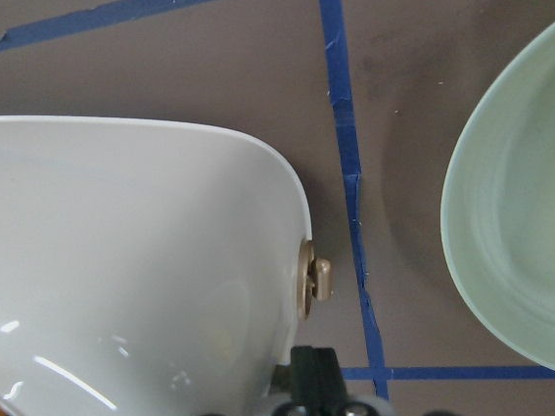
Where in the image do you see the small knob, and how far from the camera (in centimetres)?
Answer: (316, 281), 21.4 cm
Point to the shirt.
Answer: I'd need a view that shows the shirt, and this one doesn't.
